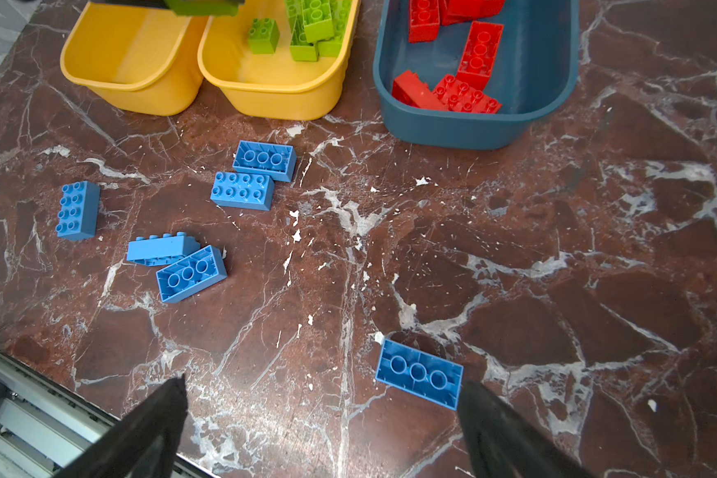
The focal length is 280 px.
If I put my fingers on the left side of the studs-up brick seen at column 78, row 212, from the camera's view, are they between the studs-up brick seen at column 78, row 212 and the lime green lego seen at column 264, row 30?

no

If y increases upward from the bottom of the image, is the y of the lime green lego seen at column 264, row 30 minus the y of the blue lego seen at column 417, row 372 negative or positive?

positive

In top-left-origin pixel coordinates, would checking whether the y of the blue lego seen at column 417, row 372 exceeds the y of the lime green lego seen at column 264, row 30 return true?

yes

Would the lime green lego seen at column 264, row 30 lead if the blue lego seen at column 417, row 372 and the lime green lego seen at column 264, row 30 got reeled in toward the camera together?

no

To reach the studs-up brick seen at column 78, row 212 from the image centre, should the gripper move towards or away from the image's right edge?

away from

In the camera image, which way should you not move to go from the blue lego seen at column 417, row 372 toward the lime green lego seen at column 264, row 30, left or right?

right

